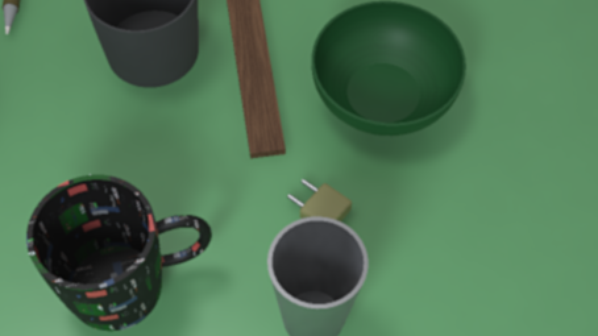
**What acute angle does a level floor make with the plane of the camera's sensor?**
30°

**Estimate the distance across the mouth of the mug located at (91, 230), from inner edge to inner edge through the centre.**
0.084 m

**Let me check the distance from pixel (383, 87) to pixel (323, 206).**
0.144 m

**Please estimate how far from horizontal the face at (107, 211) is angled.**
86°

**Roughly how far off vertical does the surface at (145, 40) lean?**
3°

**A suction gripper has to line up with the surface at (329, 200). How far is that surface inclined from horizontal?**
0°

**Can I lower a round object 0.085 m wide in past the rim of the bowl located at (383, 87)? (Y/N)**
Y

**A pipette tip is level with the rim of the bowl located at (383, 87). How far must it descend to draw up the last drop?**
0.048 m

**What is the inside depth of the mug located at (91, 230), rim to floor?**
0.100 m

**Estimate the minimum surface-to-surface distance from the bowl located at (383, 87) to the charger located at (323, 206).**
0.054 m

